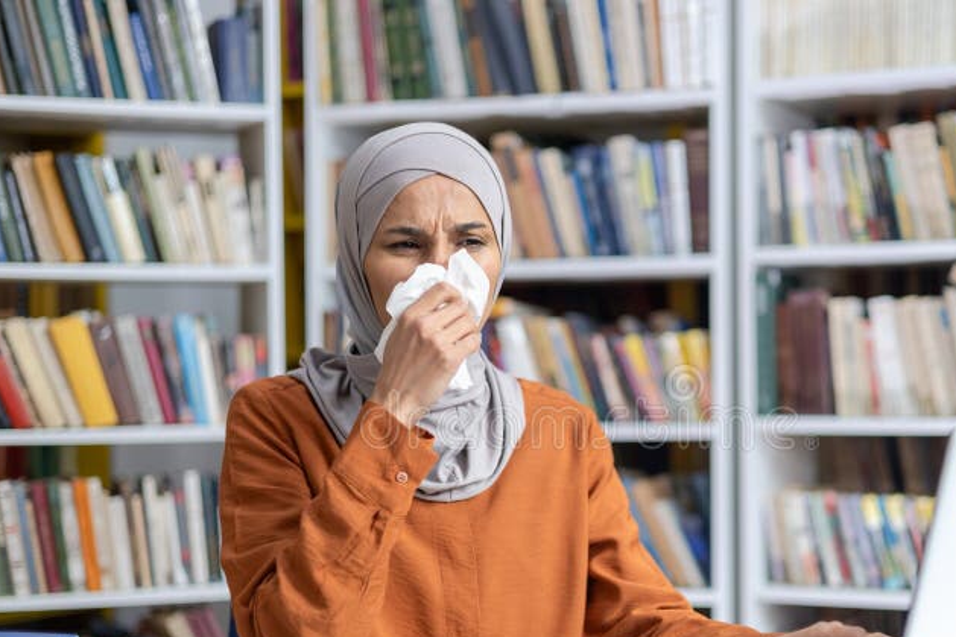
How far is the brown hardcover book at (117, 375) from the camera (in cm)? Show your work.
Opposite edges: (98, 313), (131, 424)
Physical span ≈ 24.8 cm
Span in the image = √((131 - 98)² + (424 - 313)²) = 116 px
Focal length ≈ 1290 px
Depth = focal length × physical span / span in the image = 1290 × 24.8 / 116 = 275.8 cm
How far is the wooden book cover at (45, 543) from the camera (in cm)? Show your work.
Opposite edges: (35, 480), (58, 591)
Physical span ≈ 24.1 cm
Span in the image = √((58 - 35)² + (591 - 480)²) = 113 px
Depth = focal length × physical span / span in the image = 1290 × 24.1 / 113 = 275.1 cm
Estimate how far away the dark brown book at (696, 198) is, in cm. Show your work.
Opposite edges: (695, 128), (704, 252)
Physical span ≈ 26.4 cm
Span in the image = √((704 - 695)² + (252 - 128)²) = 124 px
Depth = focal length × physical span / span in the image = 1290 × 26.4 / 124 = 274.6 cm
